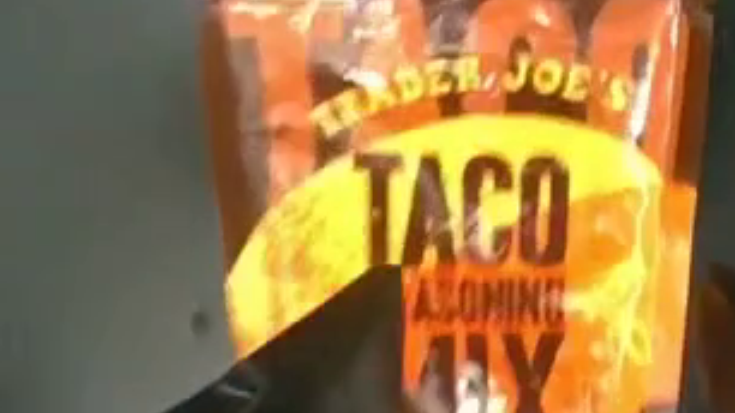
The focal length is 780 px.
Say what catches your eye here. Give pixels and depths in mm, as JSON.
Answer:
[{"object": "orange taco-seasoning packet", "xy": [459, 202], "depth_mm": 111}]

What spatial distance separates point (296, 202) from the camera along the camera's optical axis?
0.12 m

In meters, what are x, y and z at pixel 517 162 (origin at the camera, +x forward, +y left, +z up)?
(0.108, -0.021, 0.006)

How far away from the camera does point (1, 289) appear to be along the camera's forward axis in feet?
0.53

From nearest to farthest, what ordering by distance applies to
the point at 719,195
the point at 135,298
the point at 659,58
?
the point at 659,58, the point at 719,195, the point at 135,298

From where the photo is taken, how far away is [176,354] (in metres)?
0.16

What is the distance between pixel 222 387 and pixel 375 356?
0.02 metres

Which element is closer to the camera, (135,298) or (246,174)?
(246,174)

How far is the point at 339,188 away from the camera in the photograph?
113 millimetres

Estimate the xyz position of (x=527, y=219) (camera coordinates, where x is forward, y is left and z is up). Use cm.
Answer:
(11.0, -2.3, -0.2)

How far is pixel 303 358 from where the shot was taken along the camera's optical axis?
7.8 centimetres

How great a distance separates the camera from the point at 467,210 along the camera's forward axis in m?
0.11

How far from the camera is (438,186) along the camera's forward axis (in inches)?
4.35

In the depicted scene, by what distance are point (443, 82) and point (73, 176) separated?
7.7 centimetres

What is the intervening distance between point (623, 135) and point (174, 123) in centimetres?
7.9

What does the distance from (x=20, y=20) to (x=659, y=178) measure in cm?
10.8

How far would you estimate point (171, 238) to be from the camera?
153 millimetres

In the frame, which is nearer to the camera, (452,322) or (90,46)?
(452,322)
